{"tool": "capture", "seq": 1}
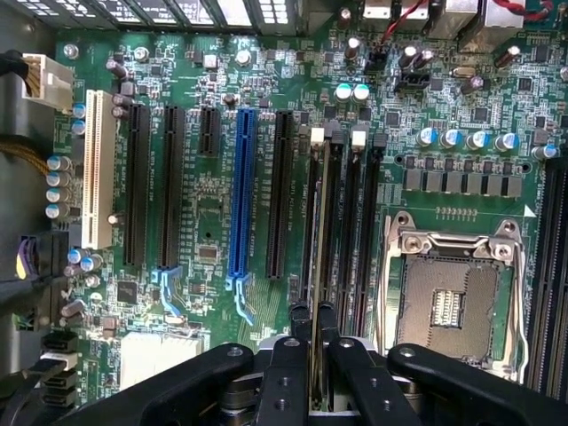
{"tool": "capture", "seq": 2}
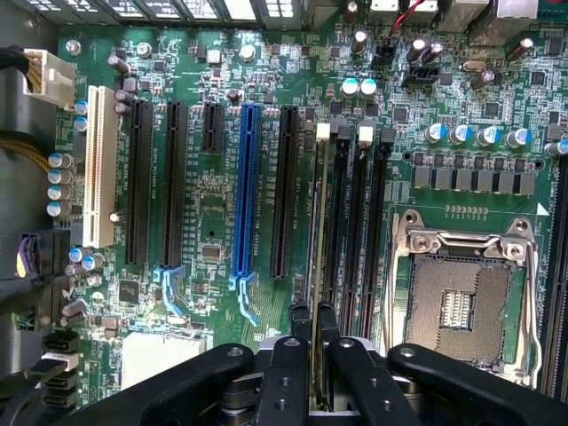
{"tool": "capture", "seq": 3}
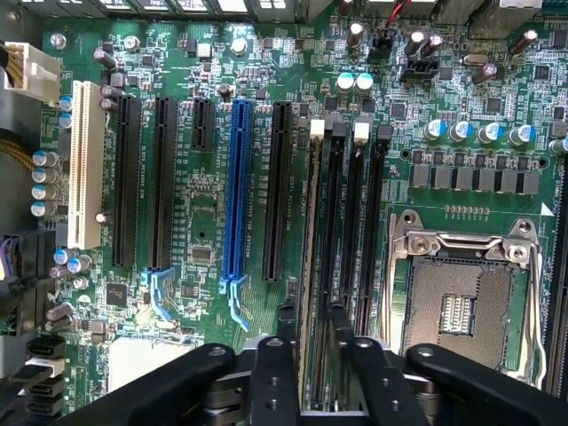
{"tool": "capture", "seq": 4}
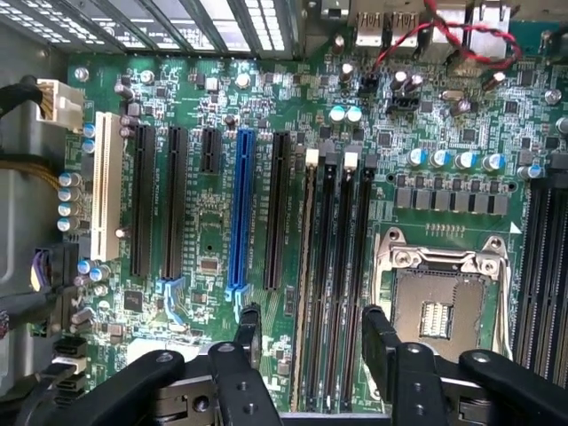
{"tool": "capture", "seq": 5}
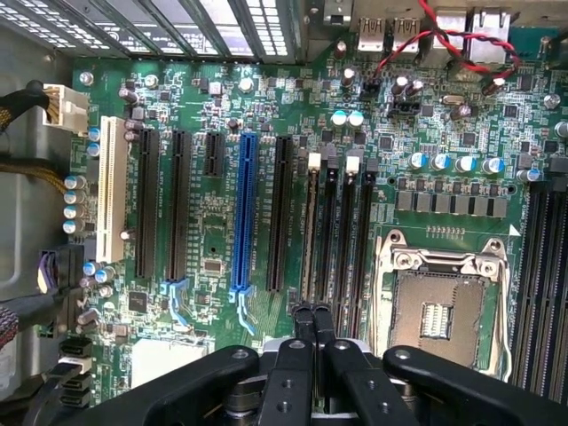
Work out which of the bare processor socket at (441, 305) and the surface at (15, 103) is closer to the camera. surface at (15, 103)
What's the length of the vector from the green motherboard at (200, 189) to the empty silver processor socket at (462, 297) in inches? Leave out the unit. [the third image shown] 5.8
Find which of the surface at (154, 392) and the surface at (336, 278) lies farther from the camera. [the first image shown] surface at (336, 278)
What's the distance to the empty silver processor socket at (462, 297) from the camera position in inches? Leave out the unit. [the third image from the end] 6.9
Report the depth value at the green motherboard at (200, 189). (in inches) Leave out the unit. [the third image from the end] 7.4
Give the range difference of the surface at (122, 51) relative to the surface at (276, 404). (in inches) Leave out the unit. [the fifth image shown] 5.0
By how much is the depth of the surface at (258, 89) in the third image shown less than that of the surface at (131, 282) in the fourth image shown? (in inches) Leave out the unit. 1.4
